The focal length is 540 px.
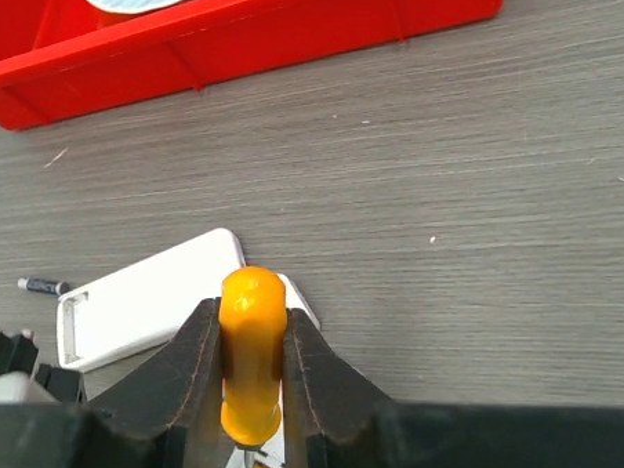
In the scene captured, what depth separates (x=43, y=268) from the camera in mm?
376

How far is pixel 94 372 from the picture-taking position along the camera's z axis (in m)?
0.33

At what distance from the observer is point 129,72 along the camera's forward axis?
37.2 centimetres

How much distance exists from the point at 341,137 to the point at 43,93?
23.0 centimetres

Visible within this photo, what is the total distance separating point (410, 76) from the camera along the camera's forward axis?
1.121 feet

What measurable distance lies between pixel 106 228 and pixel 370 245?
19.0 cm

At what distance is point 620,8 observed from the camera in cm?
31.5

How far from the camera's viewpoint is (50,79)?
1.232 ft

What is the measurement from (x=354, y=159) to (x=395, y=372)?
0.13m

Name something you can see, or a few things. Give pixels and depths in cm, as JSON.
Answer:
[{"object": "orange-handled screwdriver", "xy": [250, 351], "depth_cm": 12.0}, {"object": "dark battery", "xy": [42, 286], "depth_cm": 35.6}]

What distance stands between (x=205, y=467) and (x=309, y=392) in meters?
0.02

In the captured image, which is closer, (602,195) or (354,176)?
(602,195)

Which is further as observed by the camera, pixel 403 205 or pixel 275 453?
pixel 403 205

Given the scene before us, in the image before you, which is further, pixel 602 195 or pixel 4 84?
pixel 4 84

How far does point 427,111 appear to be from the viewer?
32.8 cm

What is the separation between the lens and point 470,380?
0.26 meters

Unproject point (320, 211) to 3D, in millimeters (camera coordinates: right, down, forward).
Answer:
(5, -13, 322)

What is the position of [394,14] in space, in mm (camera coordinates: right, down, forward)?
(48, -129, 326)
